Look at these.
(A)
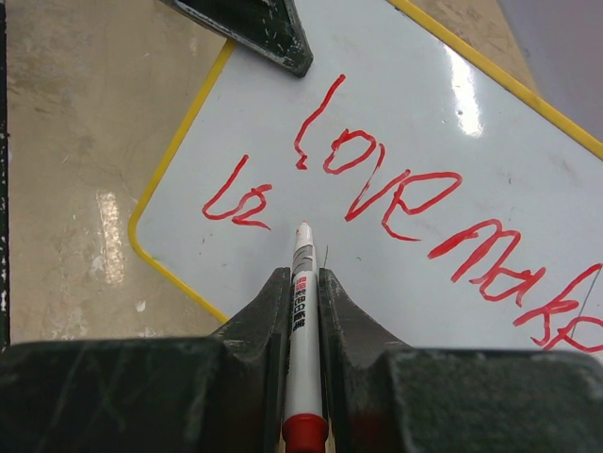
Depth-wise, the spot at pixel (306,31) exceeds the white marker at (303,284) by 63 mm.
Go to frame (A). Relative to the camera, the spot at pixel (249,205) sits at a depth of 207 mm.
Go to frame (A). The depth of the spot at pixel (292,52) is 181 mm.
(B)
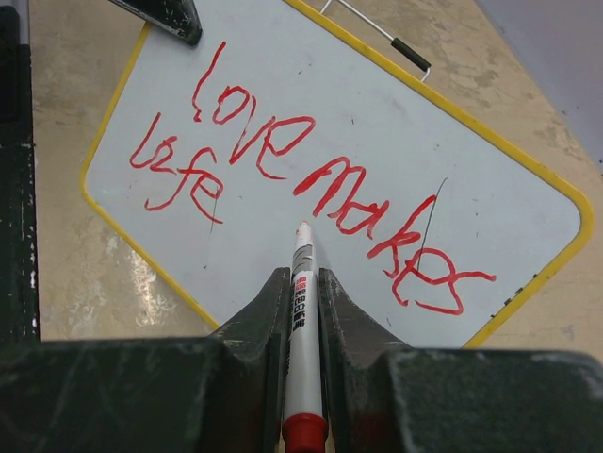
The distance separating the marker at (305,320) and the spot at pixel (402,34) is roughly 600 mm.
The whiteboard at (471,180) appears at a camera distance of 188 mm.
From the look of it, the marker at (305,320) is 108 mm from the camera.
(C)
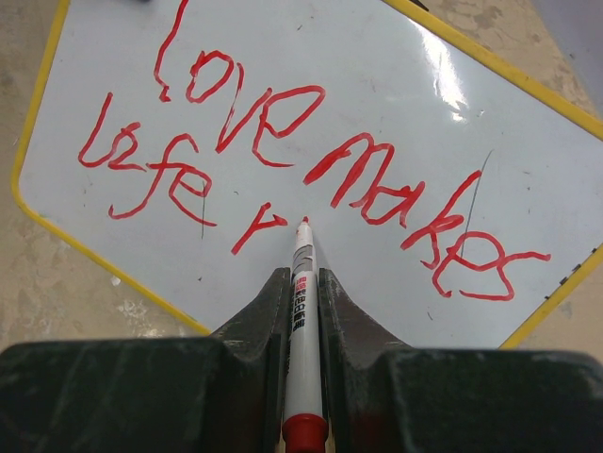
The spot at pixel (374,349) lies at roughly 76 mm from the camera.
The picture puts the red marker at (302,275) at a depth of 131 mm.
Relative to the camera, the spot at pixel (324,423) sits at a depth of 78 mm.
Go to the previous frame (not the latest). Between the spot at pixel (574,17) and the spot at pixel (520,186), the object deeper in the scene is the spot at pixel (574,17).
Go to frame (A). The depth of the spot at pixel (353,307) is 104 mm.
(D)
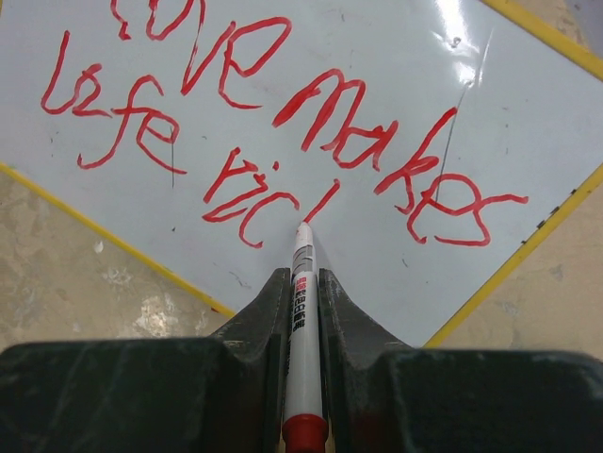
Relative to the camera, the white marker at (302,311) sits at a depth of 113 mm.
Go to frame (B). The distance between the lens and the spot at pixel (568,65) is 547 mm.
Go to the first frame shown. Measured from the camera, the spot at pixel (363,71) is 184 mm away.
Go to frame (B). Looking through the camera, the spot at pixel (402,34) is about 581 mm away.
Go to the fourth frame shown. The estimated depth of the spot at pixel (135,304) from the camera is 323 mm.
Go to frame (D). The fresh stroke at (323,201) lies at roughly 189 mm from the camera.
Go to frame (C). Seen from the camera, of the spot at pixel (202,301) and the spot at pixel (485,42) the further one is the spot at pixel (485,42).
